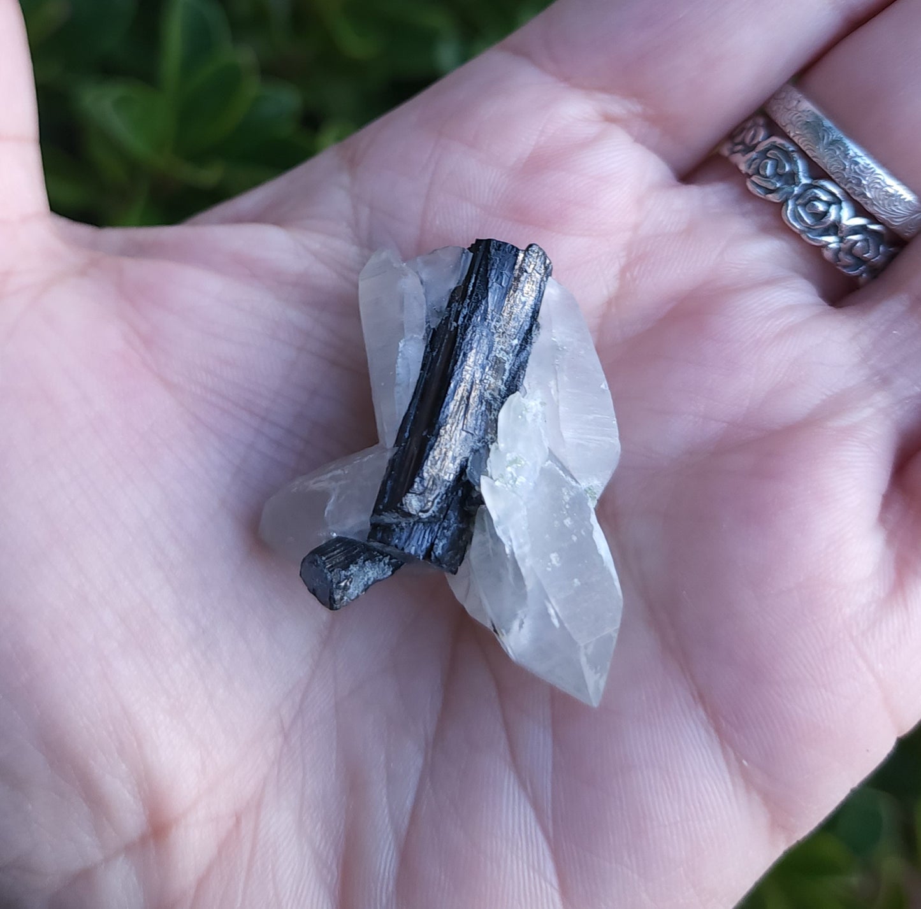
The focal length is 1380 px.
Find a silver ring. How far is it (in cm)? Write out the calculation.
Location: (809, 200)
Edge pixels: (736, 130), (885, 267)
Size in pixels = sqrt((885 - 736)**2 + (267 - 130)**2) = 202 px
True size ~ 2.1 cm
Distance from the camera = focal length * true size / size in pixels = 1380 * 2.1 / 202 = 14.3 cm
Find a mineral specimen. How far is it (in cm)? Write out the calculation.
Location: (496, 476)
Edge pixels: (426, 256), (532, 672)
Size in pixels = sqrt((532 - 426)**2 + (672 - 256)**2) = 429 px
True size ~ 4.1 cm
Distance from the camera = focal length * true size / size in pixels = 1380 * 4.1 / 429 = 13.2 cm
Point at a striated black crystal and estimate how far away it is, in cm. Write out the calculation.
Location: (447, 422)
Edge pixels: (337, 607), (531, 246)
Size in pixels = sqrt((531 - 337)**2 + (607 - 246)**2) = 410 px
True size ~ 3.9 cm
Distance from the camera = focal length * true size / size in pixels = 1380 * 3.9 / 410 = 13.1 cm
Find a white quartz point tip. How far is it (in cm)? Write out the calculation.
Location: (540, 562)
Edge pixels: (507, 402), (582, 700)
Size in pixels = sqrt((582 - 507)**2 + (700 - 402)**2) = 307 px
True size ~ 2.8 cm
Distance from the camera = focal length * true size / size in pixels = 1380 * 2.8 / 307 = 12.6 cm
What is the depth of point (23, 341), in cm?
13.1
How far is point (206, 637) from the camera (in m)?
0.13
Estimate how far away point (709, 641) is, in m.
0.12
